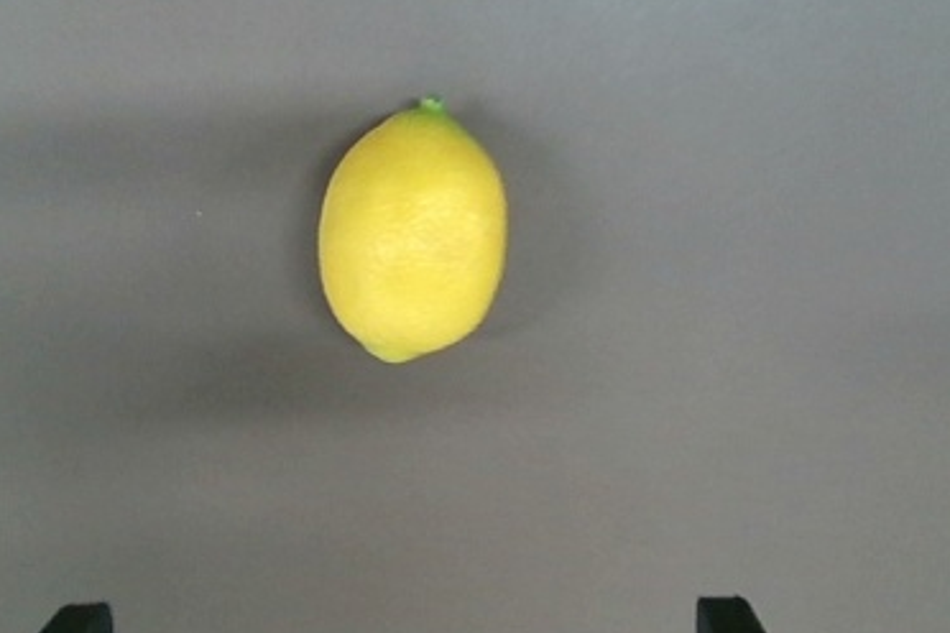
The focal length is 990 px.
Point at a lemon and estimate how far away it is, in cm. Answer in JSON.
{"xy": [412, 218], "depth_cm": 33.5}
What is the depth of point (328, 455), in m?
0.413
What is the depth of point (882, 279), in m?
0.394
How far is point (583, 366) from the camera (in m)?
0.403
